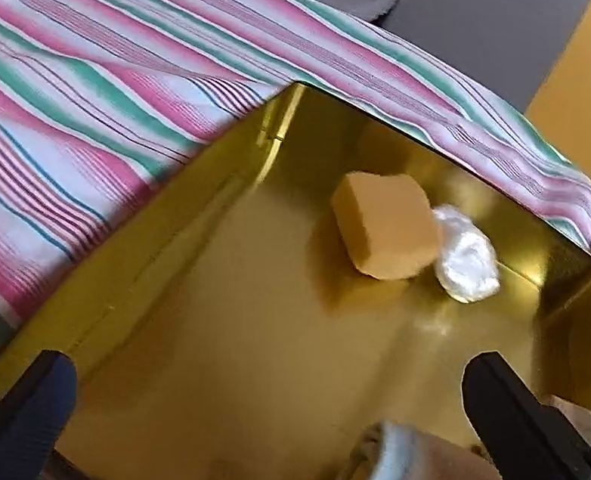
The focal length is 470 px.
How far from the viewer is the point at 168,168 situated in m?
0.265

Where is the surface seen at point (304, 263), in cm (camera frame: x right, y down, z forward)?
(0.5, 1.3, 25.9)

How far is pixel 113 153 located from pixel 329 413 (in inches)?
7.26

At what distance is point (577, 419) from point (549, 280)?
0.163 metres

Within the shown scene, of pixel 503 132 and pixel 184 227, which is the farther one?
pixel 503 132

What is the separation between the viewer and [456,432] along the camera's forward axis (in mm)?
218

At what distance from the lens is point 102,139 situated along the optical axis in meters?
0.261

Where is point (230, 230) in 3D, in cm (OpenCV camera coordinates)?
(-3.6, -0.5, 25.5)

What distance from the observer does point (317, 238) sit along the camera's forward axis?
0.276 meters

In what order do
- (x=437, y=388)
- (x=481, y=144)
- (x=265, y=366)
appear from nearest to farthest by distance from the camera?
(x=265, y=366)
(x=437, y=388)
(x=481, y=144)

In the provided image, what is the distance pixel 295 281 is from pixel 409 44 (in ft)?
1.234

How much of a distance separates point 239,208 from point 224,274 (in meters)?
0.049

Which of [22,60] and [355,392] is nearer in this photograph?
[355,392]

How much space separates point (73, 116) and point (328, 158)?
177mm

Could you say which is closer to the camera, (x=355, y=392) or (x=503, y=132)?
(x=355, y=392)

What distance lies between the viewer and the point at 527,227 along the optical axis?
305 mm

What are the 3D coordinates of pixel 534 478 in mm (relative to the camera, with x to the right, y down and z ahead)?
(47, 46, 73)

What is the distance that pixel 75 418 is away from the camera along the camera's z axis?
15.9 centimetres

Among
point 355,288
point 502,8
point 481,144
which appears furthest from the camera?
point 502,8

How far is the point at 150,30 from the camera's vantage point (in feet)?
1.249

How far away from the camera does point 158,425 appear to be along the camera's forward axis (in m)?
0.172

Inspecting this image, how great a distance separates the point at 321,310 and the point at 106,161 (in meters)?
0.145

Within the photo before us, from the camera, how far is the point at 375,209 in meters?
0.264
